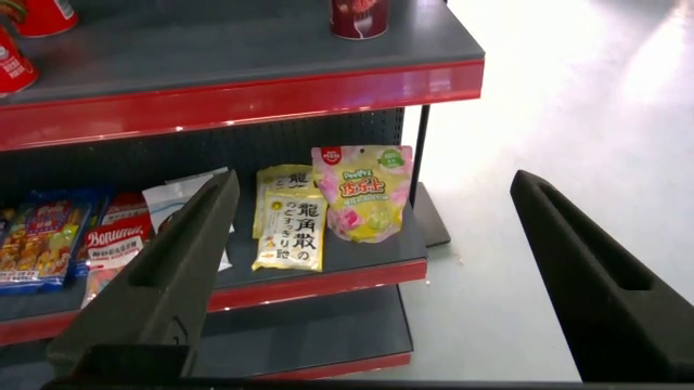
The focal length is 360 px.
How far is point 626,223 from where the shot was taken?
1466 mm

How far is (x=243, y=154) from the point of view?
85.1 cm

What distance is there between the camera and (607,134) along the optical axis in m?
1.784

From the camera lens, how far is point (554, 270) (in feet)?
0.327

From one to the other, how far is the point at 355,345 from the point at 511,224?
2.783 feet

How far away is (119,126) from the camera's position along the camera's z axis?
35.6 centimetres

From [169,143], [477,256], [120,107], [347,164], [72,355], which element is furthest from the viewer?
[477,256]

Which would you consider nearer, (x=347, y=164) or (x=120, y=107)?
(x=120, y=107)

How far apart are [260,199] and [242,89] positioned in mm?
462

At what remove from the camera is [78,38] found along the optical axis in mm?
433

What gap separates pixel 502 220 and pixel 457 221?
191 mm

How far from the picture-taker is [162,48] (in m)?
0.405

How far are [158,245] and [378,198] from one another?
0.594 meters

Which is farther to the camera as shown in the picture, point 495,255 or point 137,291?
point 495,255

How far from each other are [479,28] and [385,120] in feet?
6.275

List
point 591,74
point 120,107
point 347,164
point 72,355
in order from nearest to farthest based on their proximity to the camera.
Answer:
point 72,355
point 120,107
point 347,164
point 591,74

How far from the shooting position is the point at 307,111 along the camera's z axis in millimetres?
369

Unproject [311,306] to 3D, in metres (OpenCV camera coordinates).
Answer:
(-0.093, 0.335, 1.089)

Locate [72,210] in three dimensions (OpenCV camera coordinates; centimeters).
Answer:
(-58.5, 3.1, 77.3)

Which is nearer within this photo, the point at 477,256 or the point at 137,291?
the point at 137,291

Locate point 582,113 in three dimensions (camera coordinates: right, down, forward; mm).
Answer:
(1280, -444, 1876)

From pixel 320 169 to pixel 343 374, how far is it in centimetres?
68.3

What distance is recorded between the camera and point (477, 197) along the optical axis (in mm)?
1547
